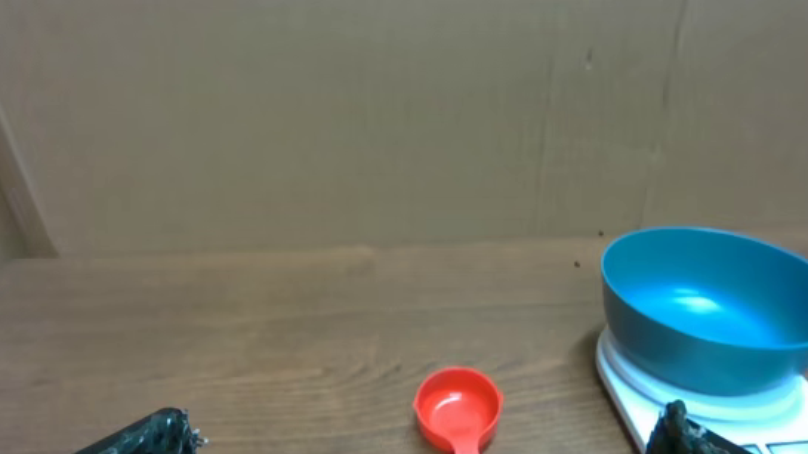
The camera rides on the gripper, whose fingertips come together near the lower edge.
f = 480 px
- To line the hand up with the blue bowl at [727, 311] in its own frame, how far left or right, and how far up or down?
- 0.264 m to the right, then 0.150 m down
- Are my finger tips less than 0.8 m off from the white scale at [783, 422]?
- yes
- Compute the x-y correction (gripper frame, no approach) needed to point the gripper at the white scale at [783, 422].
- 0.255 m to the right, then 0.178 m down
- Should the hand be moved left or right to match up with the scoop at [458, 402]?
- right
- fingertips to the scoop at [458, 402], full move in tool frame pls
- 0.024 m to the right, then 0.195 m down, then 0.225 m forward
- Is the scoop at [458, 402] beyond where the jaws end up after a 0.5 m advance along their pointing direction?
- no
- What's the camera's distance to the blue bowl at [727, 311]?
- 0.422 m
